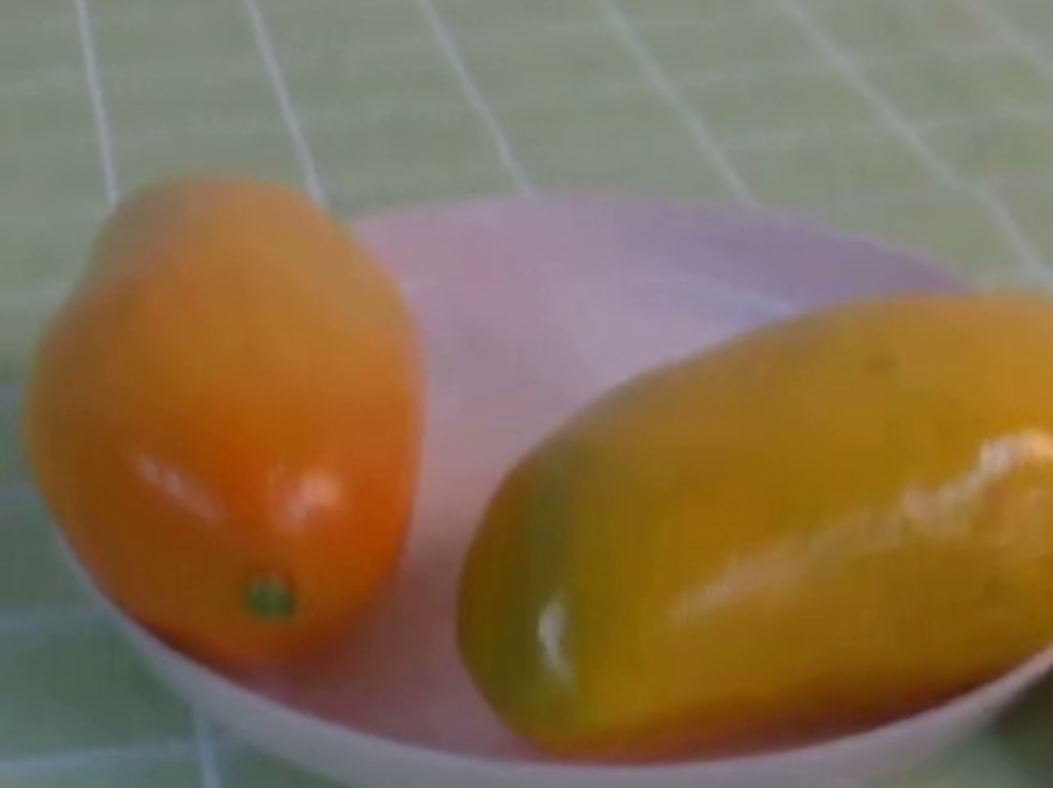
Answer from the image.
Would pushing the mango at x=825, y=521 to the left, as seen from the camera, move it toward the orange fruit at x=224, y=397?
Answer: Yes
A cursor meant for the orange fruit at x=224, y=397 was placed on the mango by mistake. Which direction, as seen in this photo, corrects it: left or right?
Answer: Left
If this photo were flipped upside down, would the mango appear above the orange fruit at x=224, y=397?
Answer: Yes
